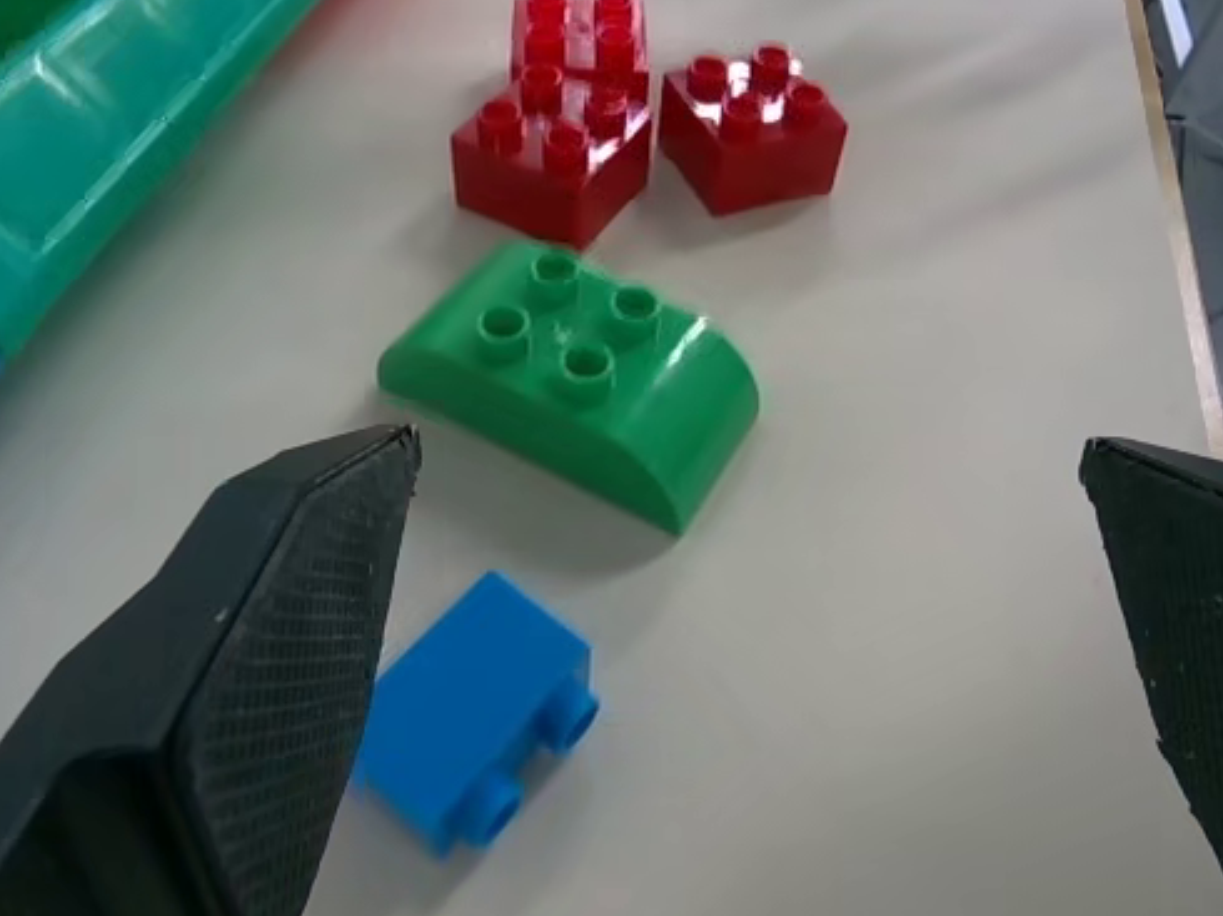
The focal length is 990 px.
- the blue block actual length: 31 millimetres
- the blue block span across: 21 millimetres
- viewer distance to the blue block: 125 millimetres
